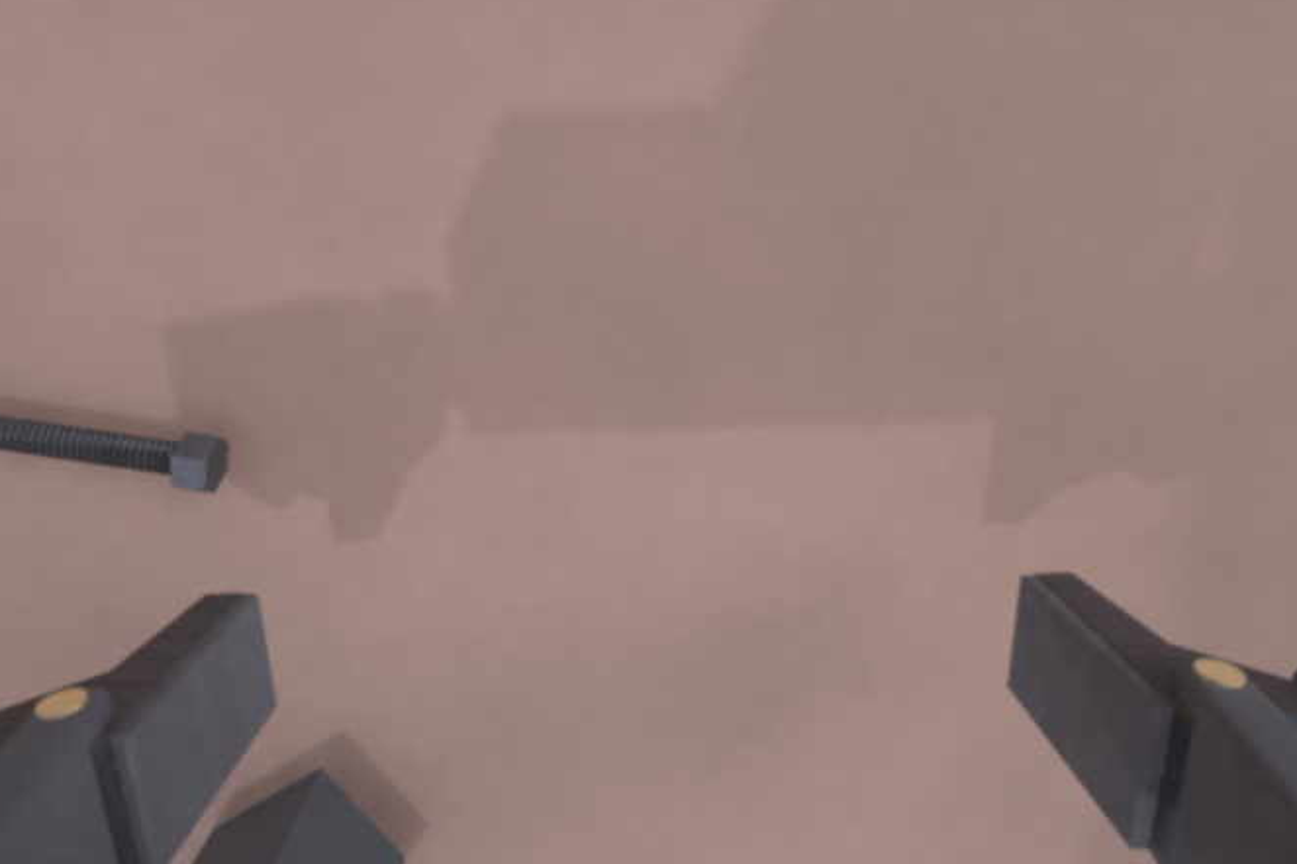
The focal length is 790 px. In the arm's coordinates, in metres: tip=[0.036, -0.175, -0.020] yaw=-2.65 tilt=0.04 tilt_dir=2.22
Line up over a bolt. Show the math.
Bolt: pixel (106, 447)
Spot straight below the gripper: (638, 540)
Gap right in the picture: about -0.088 m
Gap up in the picture: about 0.023 m
Picture right, in the arm's axes = (cos(yaw), sin(yaw)) = (cos(-2.65), sin(-2.65)) = (-0.882, -0.472)
Picture up, in the arm's axes = (-sin(yaw), cos(yaw)) = (0.472, -0.882)
Move = gap right * picture right + gap up * picture up = -0.088 * (-0.882, -0.472) + 0.023 * (0.472, -0.882) = (0.088, 0.021) m
Goal = tip + move = (0.036, -0.175) + (0.088, 0.021) = (0.124, -0.154) m
Distance to move = sqrt(0.088^2 + 0.021^2) = 0.090 m
Lined up to begin with (within 0.02 m)? 0.090 >= 0.02, so no
